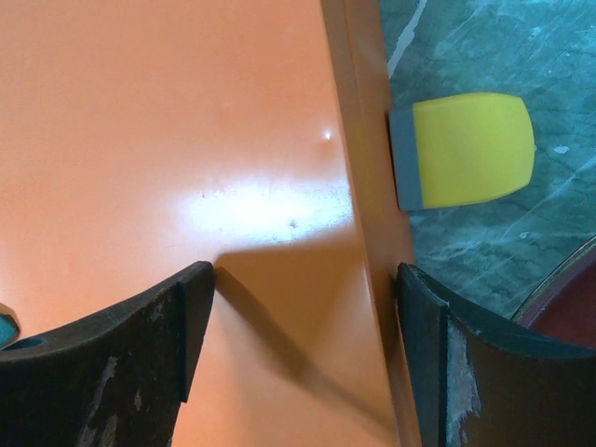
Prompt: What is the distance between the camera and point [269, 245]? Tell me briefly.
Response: Approximately 137 millimeters.

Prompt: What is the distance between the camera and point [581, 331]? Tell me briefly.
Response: Approximately 143 millimeters.

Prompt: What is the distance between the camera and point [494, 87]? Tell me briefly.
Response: Approximately 162 millimeters.

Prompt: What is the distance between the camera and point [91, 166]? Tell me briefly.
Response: Approximately 170 millimeters.

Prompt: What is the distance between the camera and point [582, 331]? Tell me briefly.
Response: Approximately 143 millimeters.

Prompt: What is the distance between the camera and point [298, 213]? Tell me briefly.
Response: Approximately 131 millimeters.

